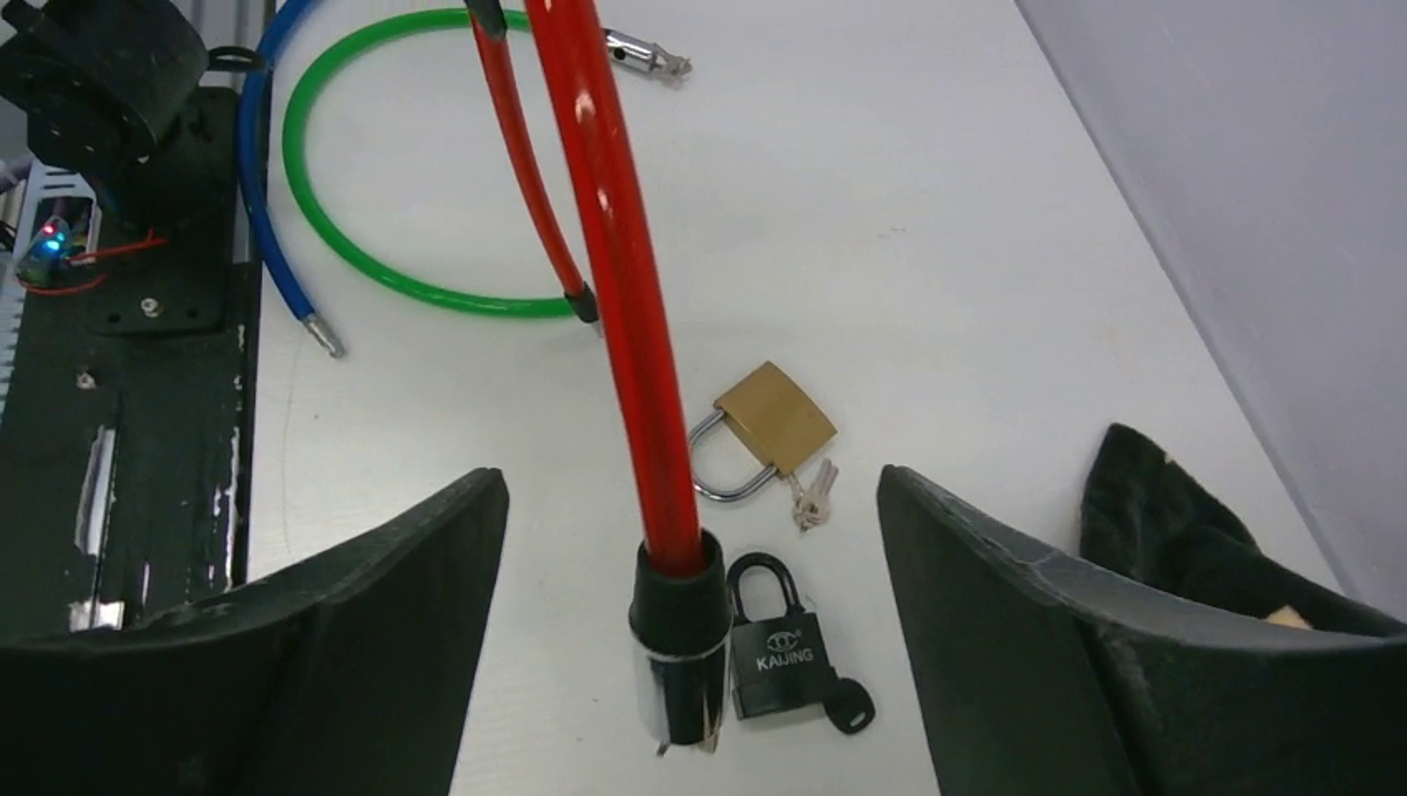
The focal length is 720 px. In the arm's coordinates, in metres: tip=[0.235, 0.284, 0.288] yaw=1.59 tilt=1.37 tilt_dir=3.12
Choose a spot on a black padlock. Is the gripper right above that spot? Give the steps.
Black padlock: pixel (783, 675)
Where the gripper would land: (595, 661)
Offset right in the picture: about 0.099 m
Offset up in the picture: about -0.008 m
Picture right, in the arm's axes = (cos(yaw), sin(yaw)) = (cos(1.59), sin(1.59)) = (-0.019, 1.000)
Picture up, in the arm's axes = (-sin(yaw), cos(yaw)) = (-1.000, -0.019)
Move = offset right * picture right + offset up * picture up = 0.099 * (-0.019, 1.000) + (-0.008) * (-1.000, -0.019) = (0.006, 0.099) m
Goal = tip + move = (0.235, 0.284) + (0.006, 0.099) = (0.241, 0.383) m
Length of the move = sqrt(0.006^2 + 0.099^2) = 0.099 m
Lined up (within 0.02 m)? 0.099 >= 0.02, so no
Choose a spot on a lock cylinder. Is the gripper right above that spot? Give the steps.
Lock cylinder: pixel (681, 614)
Where the gripper would land: (595, 661)
Offset right in the picture: about -0.006 m, after correcting for the viewing angle (in raw pixels, the point is right of the landing spot)
Offset up in the picture: about -0.031 m, after correcting for the viewing angle (in raw pixels, the point is above the landing spot)
Picture right, in the arm's axes = (cos(yaw), sin(yaw)) = (cos(1.59), sin(1.59)) = (-0.019, 1.000)
Picture up, in the arm's axes = (-sin(yaw), cos(yaw)) = (-1.000, -0.019)
Move = offset right * picture right + offset up * picture up = -0.006 * (-0.019, 1.000) + (-0.031) * (-1.000, -0.019) = (0.031, -0.005) m
Goal = tip + move = (0.235, 0.284) + (0.031, -0.005) = (0.266, 0.279) m
Length of the move = sqrt(0.031^2 + (-0.005)^2) = 0.031 m
Lined up (within 0.02 m)? 0.031 >= 0.02, so no
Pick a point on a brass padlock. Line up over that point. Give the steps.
Brass padlock: pixel (774, 418)
Where the gripper would land: (595, 661)
Offset right in the picture: about 0.103 m
Offset up in the picture: about 0.149 m
Picture right, in the arm's axes = (cos(yaw), sin(yaw)) = (cos(1.59), sin(1.59)) = (-0.019, 1.000)
Picture up, in the arm's axes = (-sin(yaw), cos(yaw)) = (-1.000, -0.019)
Move = offset right * picture right + offset up * picture up = 0.103 * (-0.019, 1.000) + 0.149 * (-1.000, -0.019) = (-0.151, 0.100) m
Goal = tip + move = (0.235, 0.284) + (-0.151, 0.100) = (0.084, 0.384) m
Length of the move = sqrt((-0.151)^2 + 0.100^2) = 0.181 m
Lined up already (within 0.02 m)? 0.181 >= 0.02, so no
